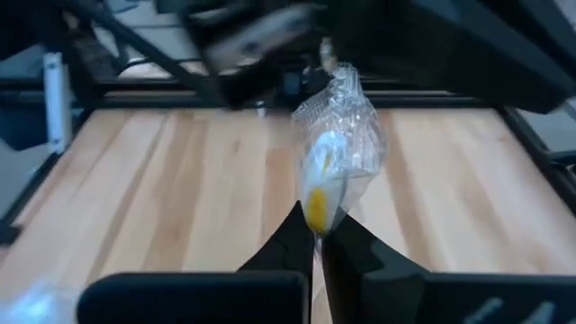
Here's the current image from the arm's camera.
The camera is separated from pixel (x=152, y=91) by 0.540 meters.
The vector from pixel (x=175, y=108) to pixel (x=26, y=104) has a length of 0.268 meters.
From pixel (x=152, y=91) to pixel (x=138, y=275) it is 0.574 meters.
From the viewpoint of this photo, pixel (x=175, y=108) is 0.527 meters away.
